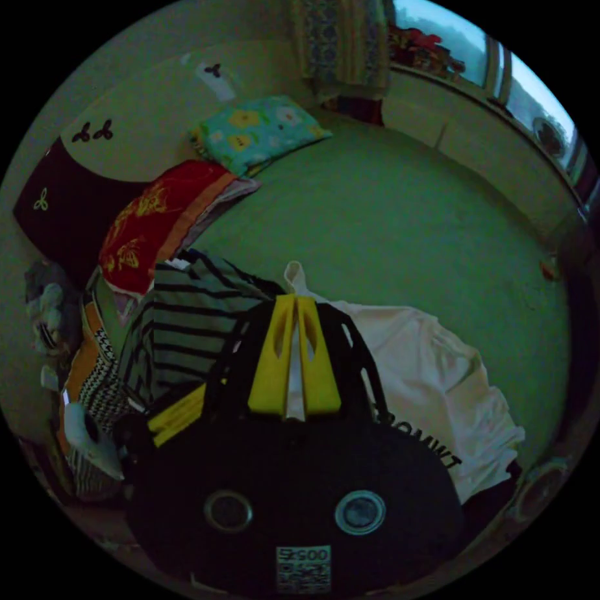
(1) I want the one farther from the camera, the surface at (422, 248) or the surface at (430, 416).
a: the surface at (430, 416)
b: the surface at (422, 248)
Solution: b: the surface at (422, 248)
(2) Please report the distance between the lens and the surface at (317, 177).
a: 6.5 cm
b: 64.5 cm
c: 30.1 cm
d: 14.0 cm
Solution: b: 64.5 cm
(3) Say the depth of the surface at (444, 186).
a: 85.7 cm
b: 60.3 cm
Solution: b: 60.3 cm
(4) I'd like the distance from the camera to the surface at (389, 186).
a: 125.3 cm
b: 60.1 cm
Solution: b: 60.1 cm
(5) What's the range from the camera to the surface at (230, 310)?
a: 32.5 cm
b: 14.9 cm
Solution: a: 32.5 cm
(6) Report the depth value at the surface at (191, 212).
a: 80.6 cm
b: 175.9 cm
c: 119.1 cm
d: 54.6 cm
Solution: d: 54.6 cm
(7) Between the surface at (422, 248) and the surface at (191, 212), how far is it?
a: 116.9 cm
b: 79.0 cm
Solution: b: 79.0 cm
